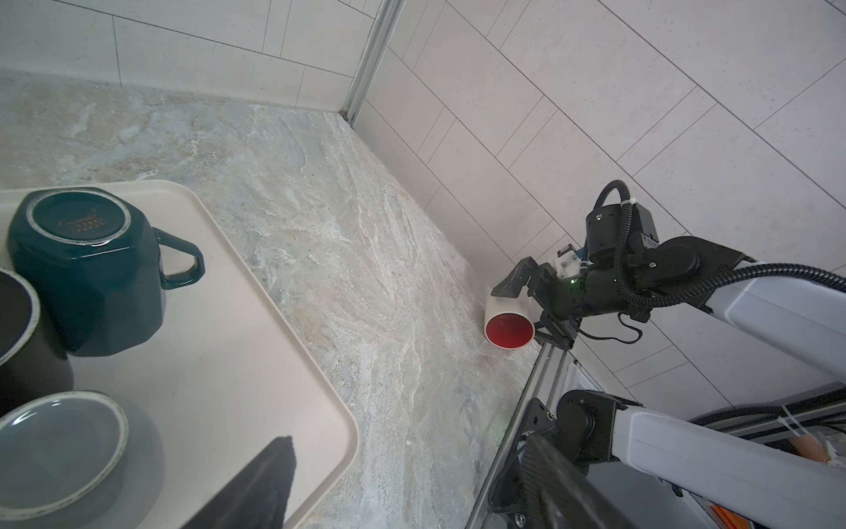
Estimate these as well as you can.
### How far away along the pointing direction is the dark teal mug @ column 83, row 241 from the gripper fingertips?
For the fingertips to be even with the dark teal mug @ column 83, row 241, the arm must advance 114 mm.

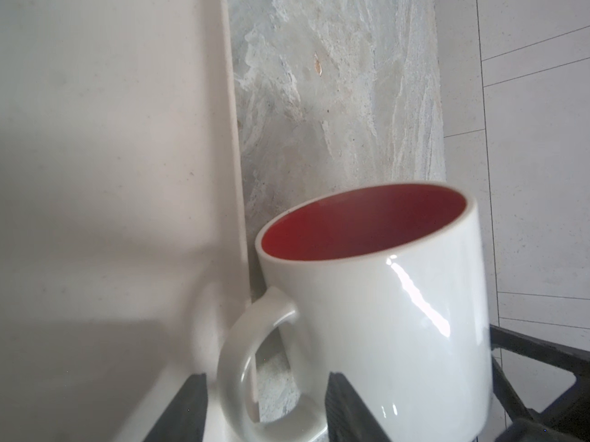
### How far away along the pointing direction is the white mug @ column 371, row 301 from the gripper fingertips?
For the fingertips to be even with the white mug @ column 371, row 301, the arm must advance 18 mm.

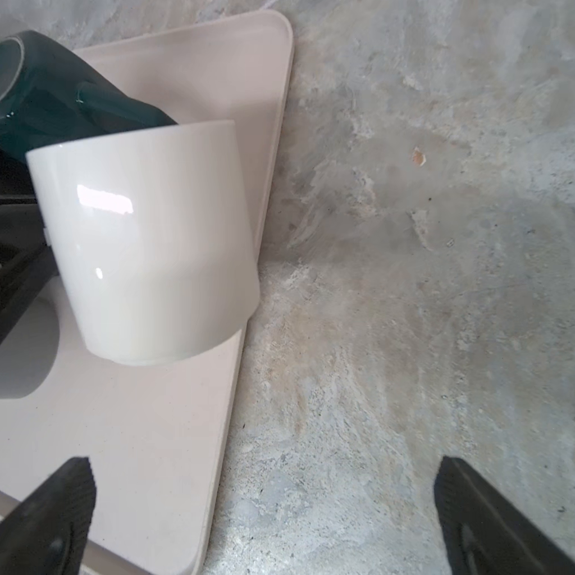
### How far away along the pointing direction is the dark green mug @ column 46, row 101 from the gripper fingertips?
For the fingertips to be even with the dark green mug @ column 46, row 101, the arm must advance 182 mm.

